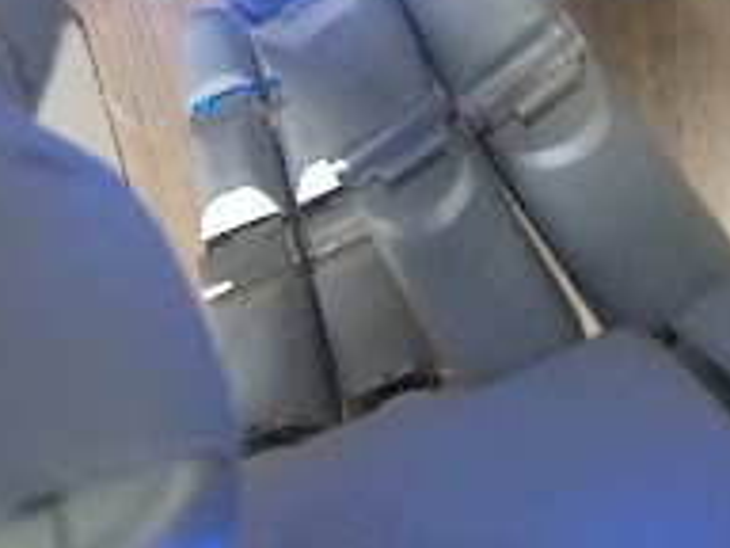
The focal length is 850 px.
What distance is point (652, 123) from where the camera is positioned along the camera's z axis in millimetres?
171

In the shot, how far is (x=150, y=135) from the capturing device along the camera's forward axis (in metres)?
0.253

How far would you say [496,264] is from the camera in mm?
105

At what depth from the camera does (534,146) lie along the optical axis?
0.103 m

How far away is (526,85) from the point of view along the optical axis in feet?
0.335
